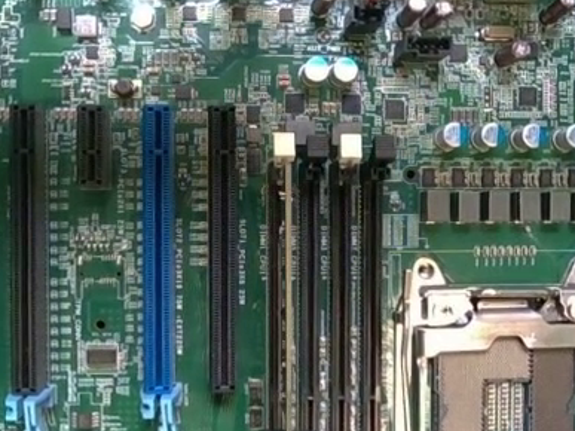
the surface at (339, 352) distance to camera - 19 cm
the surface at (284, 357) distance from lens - 19 cm
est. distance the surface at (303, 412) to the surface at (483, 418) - 6 cm
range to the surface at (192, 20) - 19 cm
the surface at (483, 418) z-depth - 20 cm
